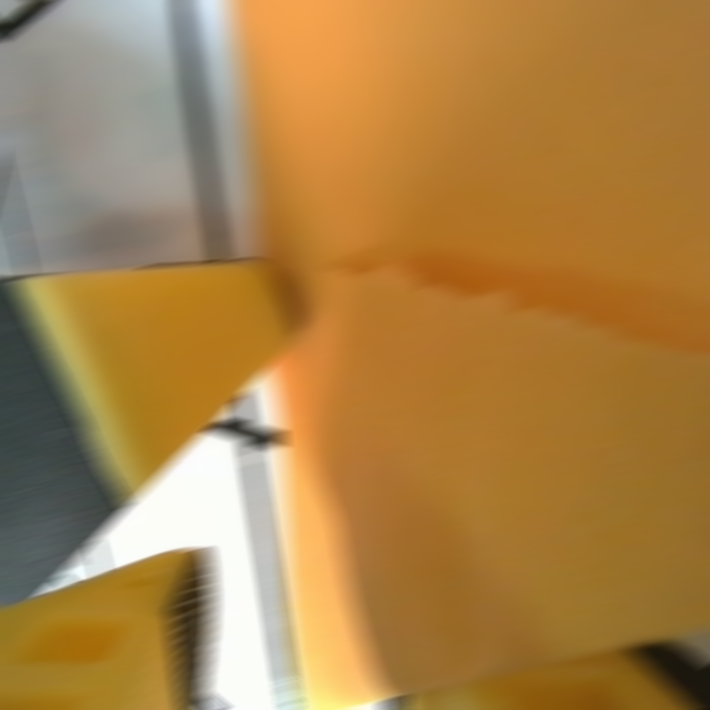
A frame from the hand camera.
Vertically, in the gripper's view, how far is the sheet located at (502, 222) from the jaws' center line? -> 5.5 cm up relative to the gripper axis.
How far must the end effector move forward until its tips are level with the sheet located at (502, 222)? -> 0.7 cm more.
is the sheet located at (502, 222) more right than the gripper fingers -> yes
